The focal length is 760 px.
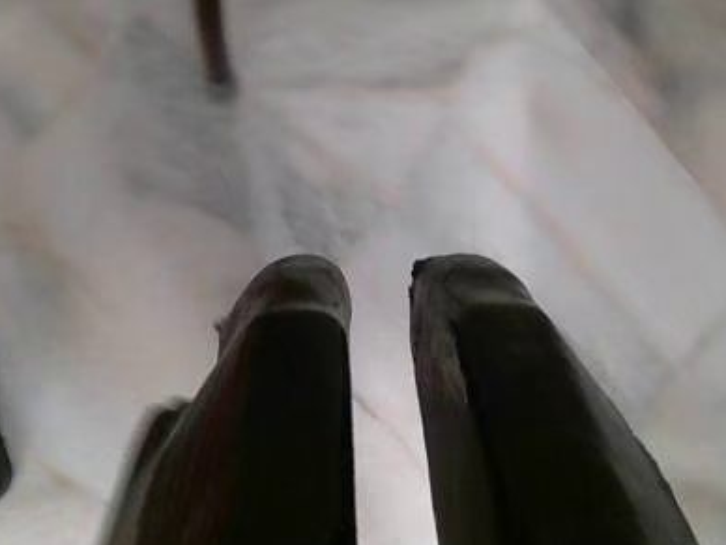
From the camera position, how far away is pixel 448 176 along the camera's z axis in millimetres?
634

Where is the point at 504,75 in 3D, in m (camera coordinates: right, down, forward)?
(0.117, -0.163, 0.621)

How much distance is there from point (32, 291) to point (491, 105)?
42.4 cm

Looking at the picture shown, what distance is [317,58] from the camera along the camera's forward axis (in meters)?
0.612

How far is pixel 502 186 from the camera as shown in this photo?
637 millimetres

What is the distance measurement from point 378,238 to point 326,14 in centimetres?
19.1

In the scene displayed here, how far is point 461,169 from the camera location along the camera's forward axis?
0.633m

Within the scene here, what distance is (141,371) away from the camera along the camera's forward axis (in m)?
0.660

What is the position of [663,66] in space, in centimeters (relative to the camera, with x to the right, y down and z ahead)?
(24.8, -17.1, 62.1)

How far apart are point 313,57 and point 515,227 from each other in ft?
0.728

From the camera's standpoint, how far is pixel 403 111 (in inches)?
24.54

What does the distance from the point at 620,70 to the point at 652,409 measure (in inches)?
11.54

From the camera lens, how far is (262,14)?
60.5 centimetres

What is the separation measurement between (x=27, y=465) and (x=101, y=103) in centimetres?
32.7

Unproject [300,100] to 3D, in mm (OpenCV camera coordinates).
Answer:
(-53, -143, 618)

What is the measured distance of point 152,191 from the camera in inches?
24.83

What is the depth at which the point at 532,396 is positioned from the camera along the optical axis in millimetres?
66

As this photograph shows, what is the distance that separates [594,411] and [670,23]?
2.082 ft
